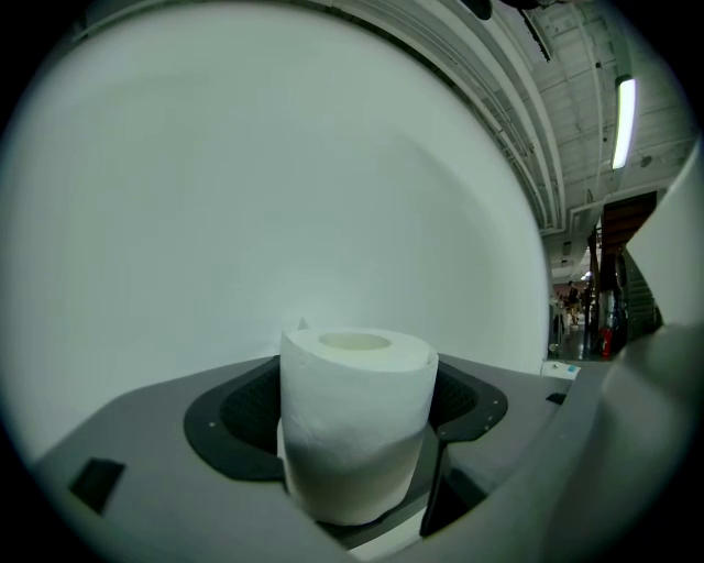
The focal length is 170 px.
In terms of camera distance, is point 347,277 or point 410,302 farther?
point 410,302

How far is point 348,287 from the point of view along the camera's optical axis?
142 millimetres

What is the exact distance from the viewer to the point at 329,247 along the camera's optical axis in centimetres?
13.8

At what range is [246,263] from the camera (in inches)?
4.21

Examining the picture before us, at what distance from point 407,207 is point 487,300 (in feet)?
0.839

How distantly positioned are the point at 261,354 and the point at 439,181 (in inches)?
13.13

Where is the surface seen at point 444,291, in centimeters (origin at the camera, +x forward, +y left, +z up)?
(20.6, -12.3, -1.6)

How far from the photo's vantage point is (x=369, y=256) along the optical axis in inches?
6.09

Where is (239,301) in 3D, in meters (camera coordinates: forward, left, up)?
(0.102, 0.079, -0.015)

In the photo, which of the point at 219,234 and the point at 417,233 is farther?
the point at 417,233

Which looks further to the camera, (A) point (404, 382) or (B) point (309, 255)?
(B) point (309, 255)

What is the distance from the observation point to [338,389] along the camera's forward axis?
0.223 feet

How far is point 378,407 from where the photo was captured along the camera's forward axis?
6.7cm

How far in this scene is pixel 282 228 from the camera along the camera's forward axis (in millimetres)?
121

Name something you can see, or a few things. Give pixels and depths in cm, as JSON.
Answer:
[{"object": "roll", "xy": [355, 423], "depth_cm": 6.5}]

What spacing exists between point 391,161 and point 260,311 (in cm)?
22.8

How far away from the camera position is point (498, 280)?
1.043 ft

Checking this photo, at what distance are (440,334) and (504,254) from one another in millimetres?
372
